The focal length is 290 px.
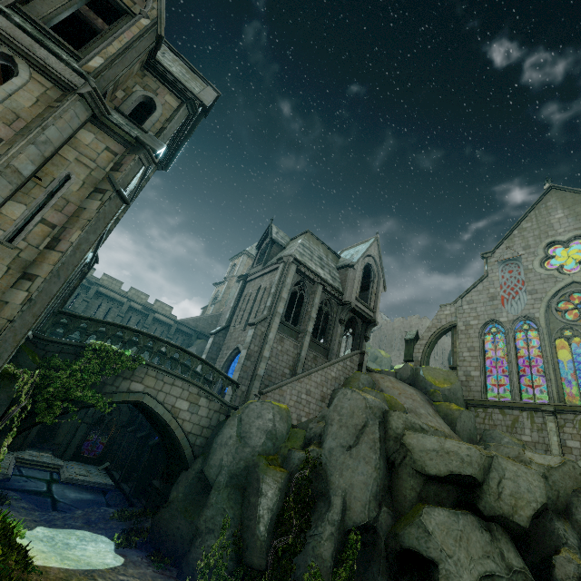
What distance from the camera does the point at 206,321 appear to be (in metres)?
38.0

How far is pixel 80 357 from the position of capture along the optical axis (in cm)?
1159

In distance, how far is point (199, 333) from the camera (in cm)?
3688

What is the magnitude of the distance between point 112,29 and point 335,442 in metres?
19.5

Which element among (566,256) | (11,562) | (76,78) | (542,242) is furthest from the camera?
(566,256)

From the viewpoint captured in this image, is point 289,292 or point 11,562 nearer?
point 11,562

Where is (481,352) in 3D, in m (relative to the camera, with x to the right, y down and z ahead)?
(16.00, 5.21, 24.33)

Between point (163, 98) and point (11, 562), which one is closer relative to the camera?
point (11, 562)

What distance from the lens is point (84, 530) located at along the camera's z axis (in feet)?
41.2

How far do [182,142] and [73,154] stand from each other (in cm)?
1145

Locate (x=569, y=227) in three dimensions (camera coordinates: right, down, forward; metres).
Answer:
(23.20, -5.24, 24.14)

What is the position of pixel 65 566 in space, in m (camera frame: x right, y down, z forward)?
(-6.91, 8.47, 8.93)

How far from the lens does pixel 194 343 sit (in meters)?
35.8

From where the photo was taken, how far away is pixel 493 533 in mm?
9273

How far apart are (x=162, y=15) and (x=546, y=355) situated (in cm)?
3047

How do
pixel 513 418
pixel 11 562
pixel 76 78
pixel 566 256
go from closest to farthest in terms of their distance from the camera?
1. pixel 11 562
2. pixel 76 78
3. pixel 513 418
4. pixel 566 256

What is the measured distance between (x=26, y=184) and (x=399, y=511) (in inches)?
647

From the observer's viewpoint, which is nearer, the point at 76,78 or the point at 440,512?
the point at 440,512

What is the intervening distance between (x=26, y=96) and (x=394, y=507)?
1854 cm

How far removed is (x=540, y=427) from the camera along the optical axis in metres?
19.2

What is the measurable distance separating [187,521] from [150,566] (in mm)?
1784

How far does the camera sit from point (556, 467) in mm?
10203

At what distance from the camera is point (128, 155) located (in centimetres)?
1100
